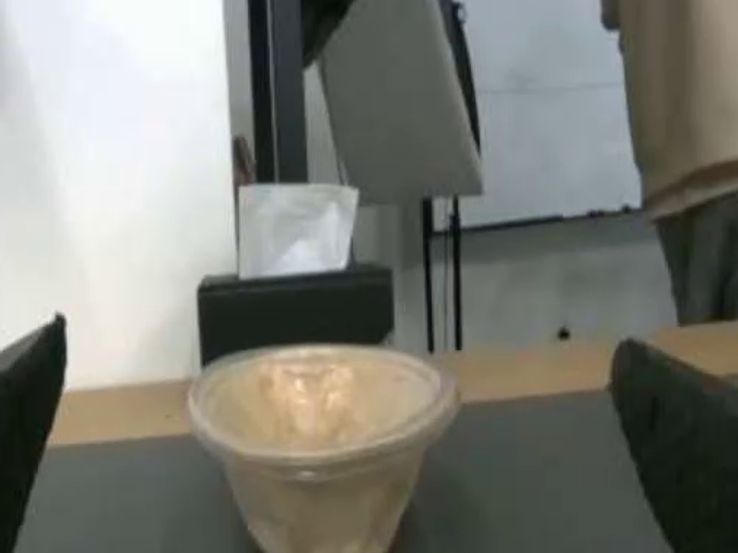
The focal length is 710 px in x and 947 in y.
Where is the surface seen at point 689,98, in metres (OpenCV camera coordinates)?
(0.507, -0.209, 1.224)

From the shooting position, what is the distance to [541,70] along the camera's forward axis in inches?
119.69

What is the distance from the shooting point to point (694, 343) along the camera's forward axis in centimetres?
86.2

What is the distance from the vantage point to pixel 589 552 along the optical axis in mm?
397

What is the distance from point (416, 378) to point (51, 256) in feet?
1.816

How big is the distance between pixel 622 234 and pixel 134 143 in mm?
2772

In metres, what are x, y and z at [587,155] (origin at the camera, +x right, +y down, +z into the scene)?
(0.881, -0.362, 3.075)

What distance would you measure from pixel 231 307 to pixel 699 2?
2.932 feet

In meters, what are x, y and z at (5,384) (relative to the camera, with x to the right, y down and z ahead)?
(-0.058, 0.013, 0.106)

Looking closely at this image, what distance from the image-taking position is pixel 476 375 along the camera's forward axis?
0.771 metres

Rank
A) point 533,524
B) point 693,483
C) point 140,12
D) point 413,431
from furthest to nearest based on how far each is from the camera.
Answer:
point 140,12 → point 533,524 → point 413,431 → point 693,483

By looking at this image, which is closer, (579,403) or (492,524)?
(492,524)

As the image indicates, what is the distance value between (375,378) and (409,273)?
258.1 centimetres

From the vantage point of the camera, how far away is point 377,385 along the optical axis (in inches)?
18.89

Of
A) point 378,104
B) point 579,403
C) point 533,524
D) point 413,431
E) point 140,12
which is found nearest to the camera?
point 413,431

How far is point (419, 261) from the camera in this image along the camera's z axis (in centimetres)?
305.7

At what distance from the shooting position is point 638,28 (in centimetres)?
135.6

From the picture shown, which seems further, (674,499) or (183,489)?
(183,489)

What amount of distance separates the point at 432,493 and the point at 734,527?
1.245 ft

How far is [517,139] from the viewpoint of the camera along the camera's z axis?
304.4 cm

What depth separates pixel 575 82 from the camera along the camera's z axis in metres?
3.055

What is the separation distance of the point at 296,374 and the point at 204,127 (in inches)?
16.60
